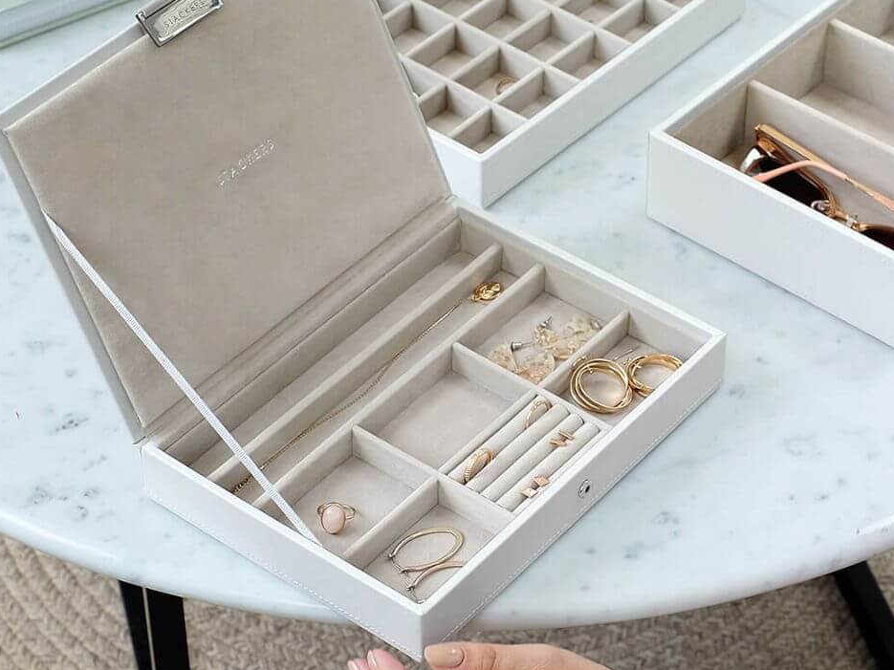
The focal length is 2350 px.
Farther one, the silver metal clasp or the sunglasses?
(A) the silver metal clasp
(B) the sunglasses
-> B
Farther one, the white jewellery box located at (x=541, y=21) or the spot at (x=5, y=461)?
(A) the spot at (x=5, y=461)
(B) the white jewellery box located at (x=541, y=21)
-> B
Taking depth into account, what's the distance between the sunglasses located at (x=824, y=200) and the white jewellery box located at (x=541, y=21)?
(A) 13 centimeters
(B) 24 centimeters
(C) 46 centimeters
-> B
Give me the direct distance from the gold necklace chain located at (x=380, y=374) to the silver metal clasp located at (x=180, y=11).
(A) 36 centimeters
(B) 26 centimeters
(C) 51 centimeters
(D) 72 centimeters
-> B
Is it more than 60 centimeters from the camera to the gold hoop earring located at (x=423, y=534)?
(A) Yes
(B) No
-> A
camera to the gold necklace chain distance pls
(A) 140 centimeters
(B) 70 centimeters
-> A
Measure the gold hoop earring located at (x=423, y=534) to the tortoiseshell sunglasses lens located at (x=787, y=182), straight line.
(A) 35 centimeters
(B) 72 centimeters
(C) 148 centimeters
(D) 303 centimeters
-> A
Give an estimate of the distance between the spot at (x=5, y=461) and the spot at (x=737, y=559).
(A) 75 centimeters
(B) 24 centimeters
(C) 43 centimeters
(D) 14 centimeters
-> C
